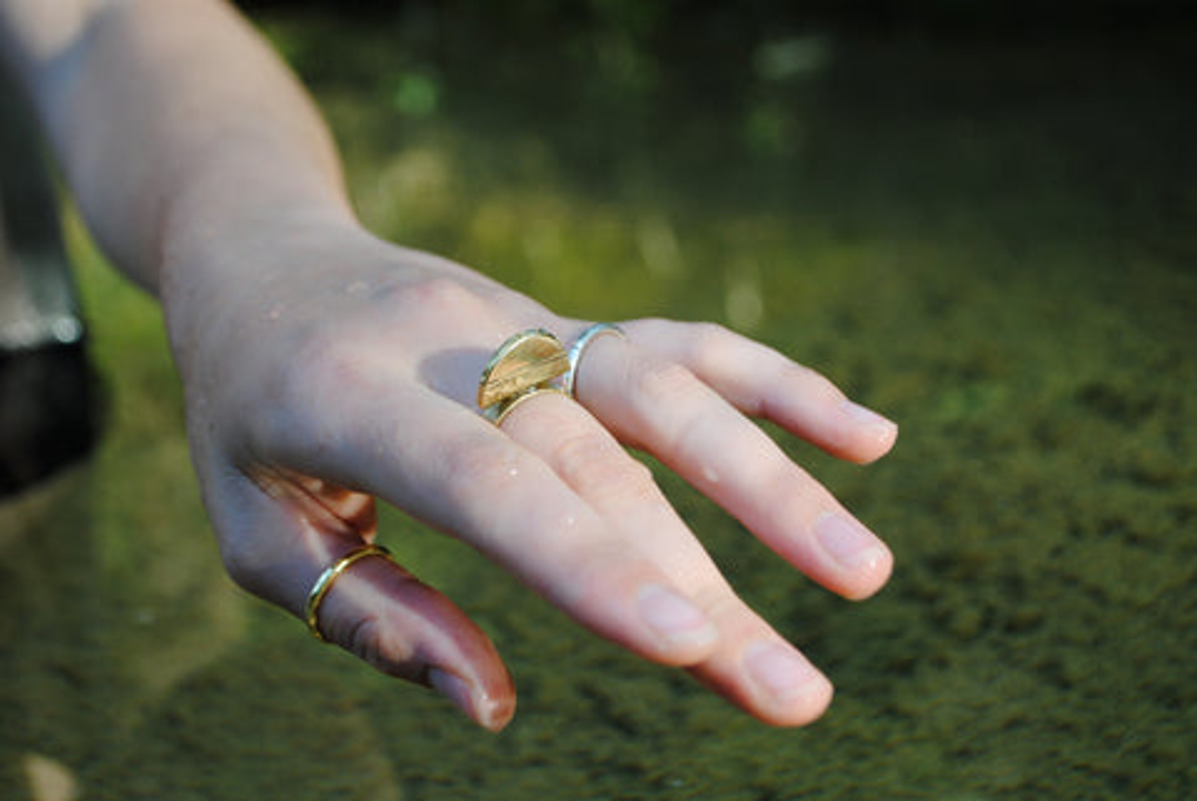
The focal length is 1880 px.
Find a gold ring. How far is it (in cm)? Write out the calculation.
Position in the image: (330, 580)
Endpoints: (307, 630), (367, 545)
Span in pixels = √((367 − 307)² + (630 − 545)²) = 104 px
Actual span ≈ 2.1 cm
Depth = focal length × actual span / span in pixels = 1880 × 2.1 / 104 = 38.0 cm
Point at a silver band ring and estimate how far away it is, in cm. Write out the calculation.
Position in the image: (582, 348)
Endpoints: (562, 390), (607, 323)
Span in pixels = √((607 − 562)² + (390 − 323)²) = 81 px
Actual span ≈ 1.7 cm
Depth = focal length × actual span / span in pixels = 1880 × 1.7 / 81 = 39.5 cm
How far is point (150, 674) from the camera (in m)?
0.446
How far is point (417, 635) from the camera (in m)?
0.354
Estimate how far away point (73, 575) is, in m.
0.493
